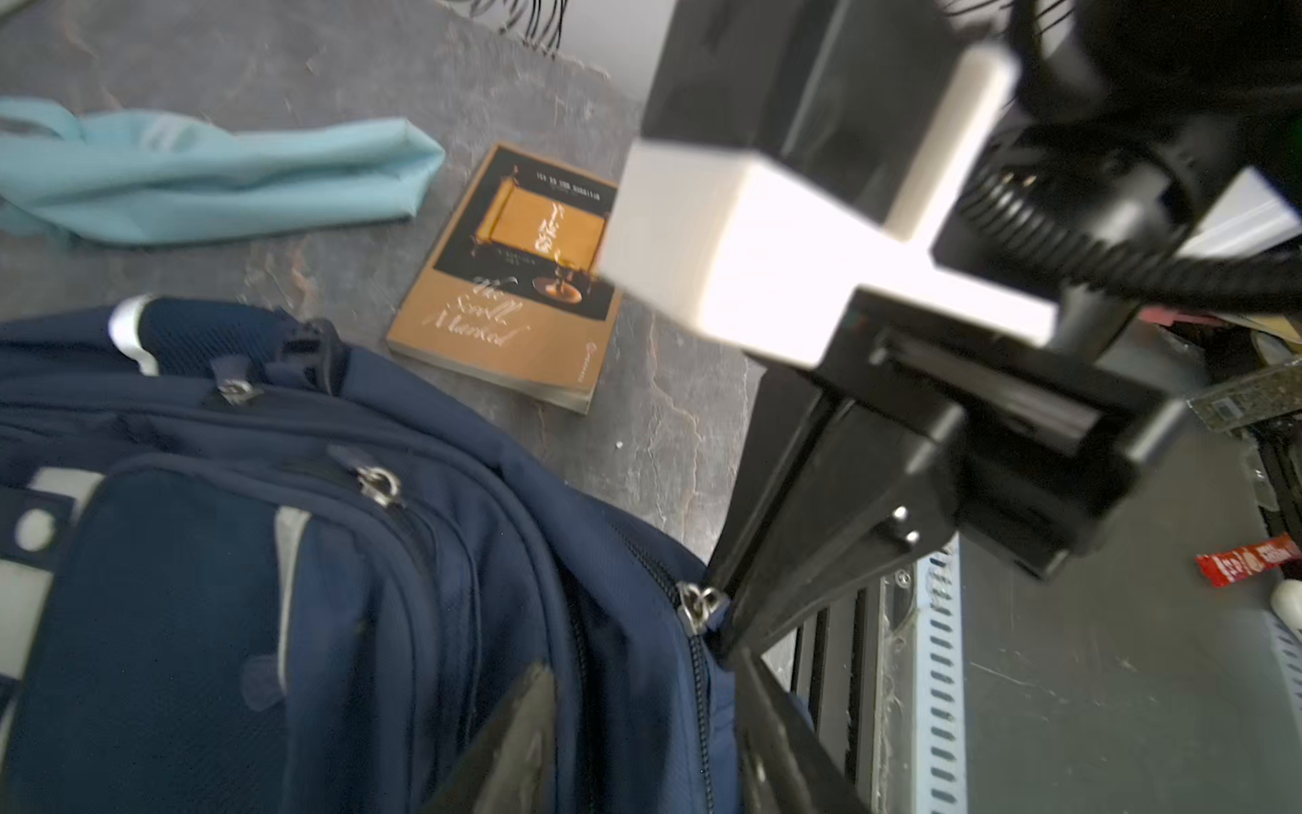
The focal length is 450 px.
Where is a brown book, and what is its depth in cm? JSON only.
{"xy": [508, 312], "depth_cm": 33.8}
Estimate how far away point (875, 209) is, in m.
0.06
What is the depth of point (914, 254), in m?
0.07
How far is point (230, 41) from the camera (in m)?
0.39
